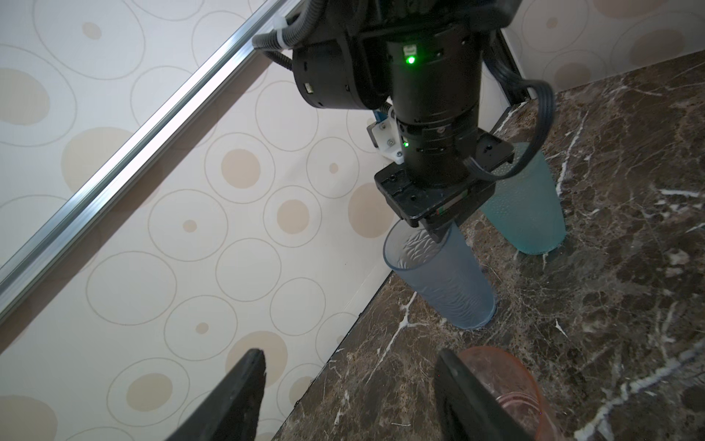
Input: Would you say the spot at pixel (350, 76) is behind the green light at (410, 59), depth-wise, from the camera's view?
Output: Yep.
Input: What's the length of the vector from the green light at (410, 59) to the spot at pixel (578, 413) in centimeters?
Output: 28.5 centimetres.
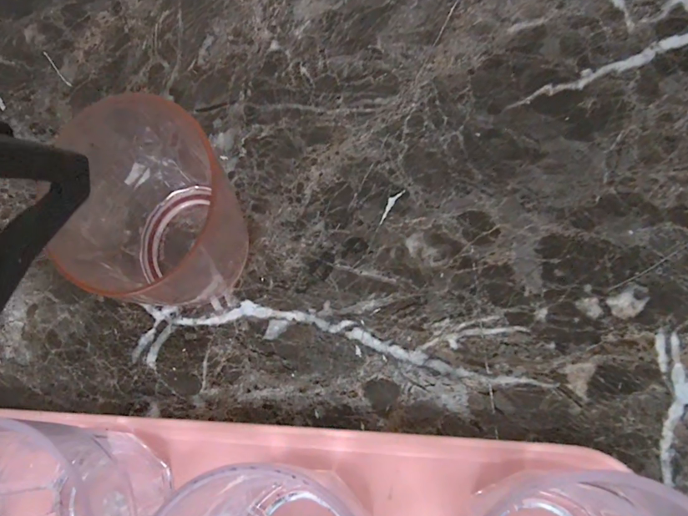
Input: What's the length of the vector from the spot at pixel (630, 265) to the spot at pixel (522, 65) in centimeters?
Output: 10.0 centimetres.
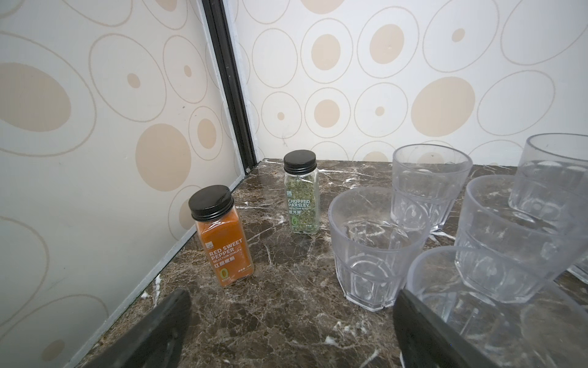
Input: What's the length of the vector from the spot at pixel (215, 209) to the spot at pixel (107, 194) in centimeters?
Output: 18.2 centimetres.
